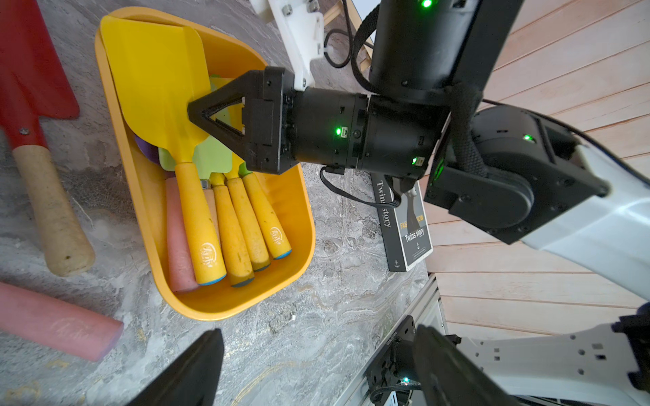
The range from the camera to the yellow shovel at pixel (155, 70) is 172 mm.
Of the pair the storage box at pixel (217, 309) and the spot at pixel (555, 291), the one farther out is the spot at pixel (555, 291).
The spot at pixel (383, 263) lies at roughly 490 mm from the camera.
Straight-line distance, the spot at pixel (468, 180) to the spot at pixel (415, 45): 75 mm.
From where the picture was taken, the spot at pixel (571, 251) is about 145 mm away.
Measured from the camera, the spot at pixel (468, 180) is 134 mm away.
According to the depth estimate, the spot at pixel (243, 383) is 250 mm from the camera.
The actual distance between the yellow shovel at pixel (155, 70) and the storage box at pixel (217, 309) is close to 180 mm.
